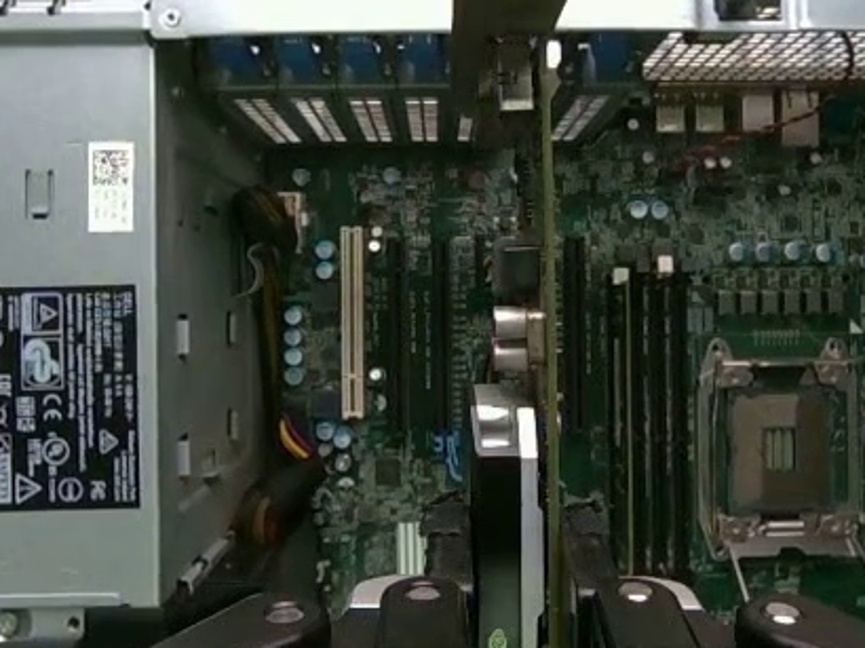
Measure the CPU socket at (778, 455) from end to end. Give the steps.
Actual span ≈ 8.4 cm
Edge pixels: (777, 360), (780, 546)
Span in pixels = √((780 - 777)² + (546 - 360)²) = 186 px
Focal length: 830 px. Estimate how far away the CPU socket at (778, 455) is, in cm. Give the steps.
Distance = focal length × actual span / span in pixels = 830 × 8.4 / 186 = 37.5 cm
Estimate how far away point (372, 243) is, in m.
0.378
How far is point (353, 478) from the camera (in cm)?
37.9
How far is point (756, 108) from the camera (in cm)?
36.2
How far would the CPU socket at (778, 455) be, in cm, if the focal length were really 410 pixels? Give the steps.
Distance = focal length × actual span / span in pixels = 410 × 8.4 / 186 = 18.5 cm
